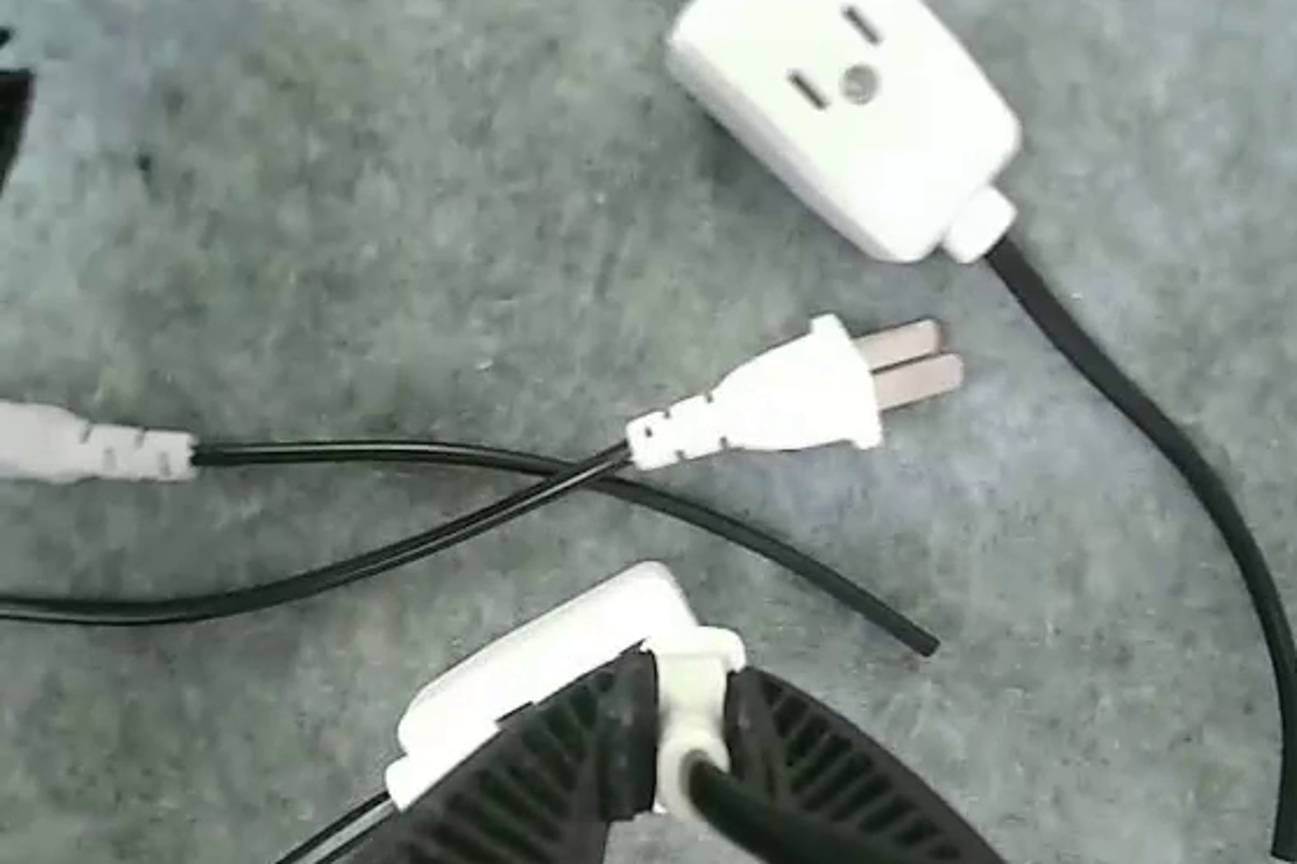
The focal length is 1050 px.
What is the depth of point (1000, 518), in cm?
18.7
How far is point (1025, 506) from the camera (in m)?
0.19
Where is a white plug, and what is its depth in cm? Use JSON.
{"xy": [825, 64], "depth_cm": 15.2}
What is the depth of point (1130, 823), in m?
0.20
